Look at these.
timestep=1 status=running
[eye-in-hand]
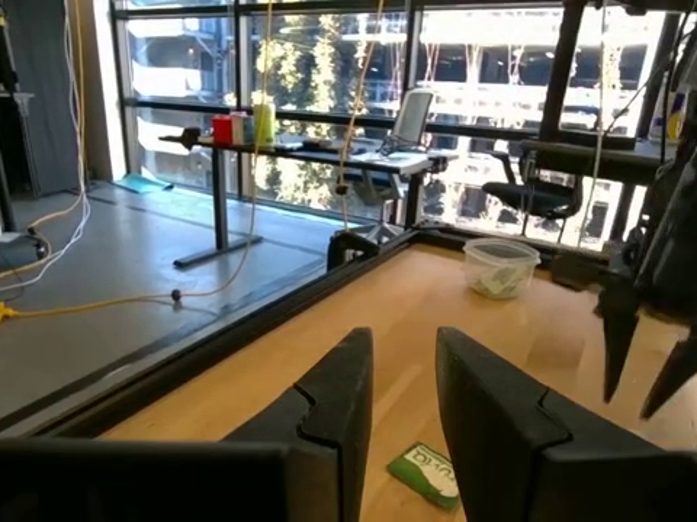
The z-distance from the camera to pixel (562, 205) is 2.27 m.
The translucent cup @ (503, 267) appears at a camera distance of 0.60 m.
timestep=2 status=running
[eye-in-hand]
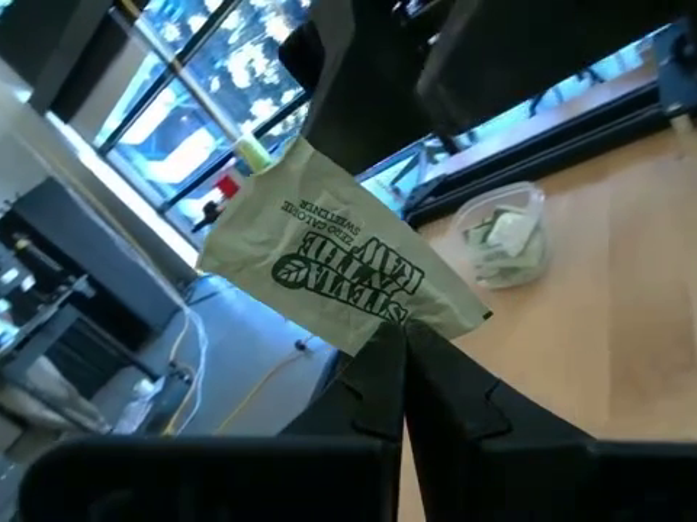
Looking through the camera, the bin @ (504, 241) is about 0.40 m away.
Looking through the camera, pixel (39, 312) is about 2.67 m away.
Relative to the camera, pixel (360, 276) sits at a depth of 0.11 m.
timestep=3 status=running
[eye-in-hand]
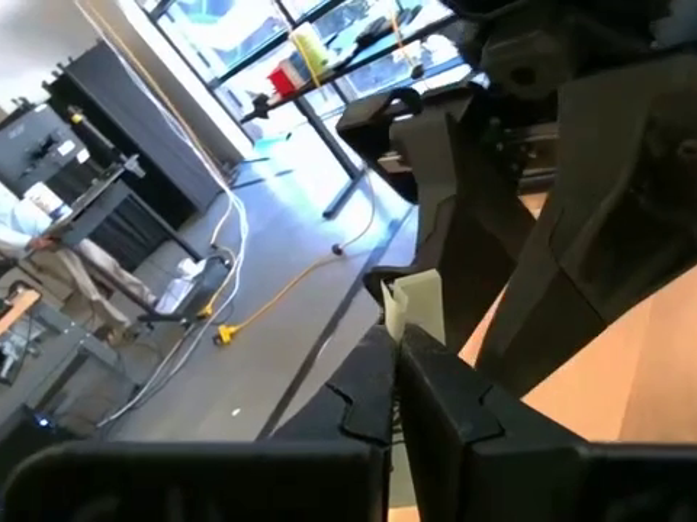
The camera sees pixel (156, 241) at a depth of 3.87 m.
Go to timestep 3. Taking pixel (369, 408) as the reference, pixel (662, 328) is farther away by 0.29 m.
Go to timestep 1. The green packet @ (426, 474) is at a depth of 0.33 m.
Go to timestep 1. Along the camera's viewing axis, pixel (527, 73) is 2.84 m out.
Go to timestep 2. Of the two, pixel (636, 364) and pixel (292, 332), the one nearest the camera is pixel (636, 364).
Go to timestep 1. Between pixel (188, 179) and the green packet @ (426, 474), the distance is 4.45 m.
